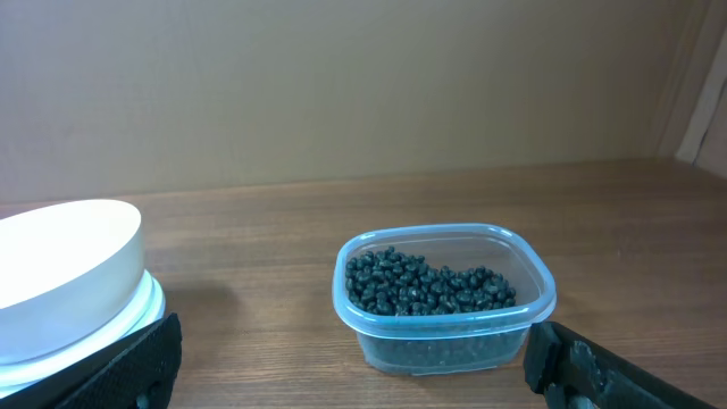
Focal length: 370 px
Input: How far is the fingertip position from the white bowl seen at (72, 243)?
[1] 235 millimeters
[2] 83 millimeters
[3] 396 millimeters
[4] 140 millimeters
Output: 3
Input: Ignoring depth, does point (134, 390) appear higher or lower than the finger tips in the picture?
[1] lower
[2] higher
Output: 1
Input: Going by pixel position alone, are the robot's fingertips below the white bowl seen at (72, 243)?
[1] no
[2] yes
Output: 2
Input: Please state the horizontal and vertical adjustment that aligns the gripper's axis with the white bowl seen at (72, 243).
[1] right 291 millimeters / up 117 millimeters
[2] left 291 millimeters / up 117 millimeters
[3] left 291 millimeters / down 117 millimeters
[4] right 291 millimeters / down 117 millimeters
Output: 3
